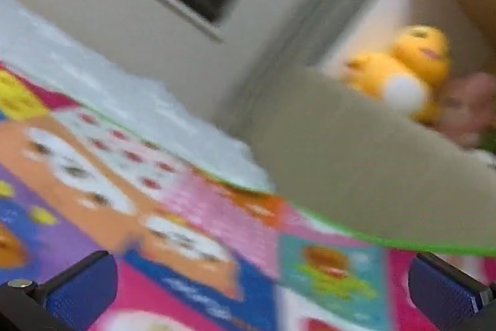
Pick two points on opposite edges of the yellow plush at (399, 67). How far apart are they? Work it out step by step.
Real span: about 30.2 cm
Edge pixels: (353, 57), (446, 79)
Span in pixels = sqrt((446 - 353)^2 + (79 - 57)^2) = 96 px
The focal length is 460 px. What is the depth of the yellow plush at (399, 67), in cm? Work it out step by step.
Distance from the camera = focal length * real span / span in pixels = 460 * 30.2 / 96 = 144.7 cm
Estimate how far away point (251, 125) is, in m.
1.433
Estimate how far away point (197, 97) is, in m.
2.197
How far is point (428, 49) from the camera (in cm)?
131.4
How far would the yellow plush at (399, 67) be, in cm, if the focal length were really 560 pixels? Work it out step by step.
Distance from the camera = focal length * real span / span in pixels = 560 * 30.2 / 96 = 176.2 cm
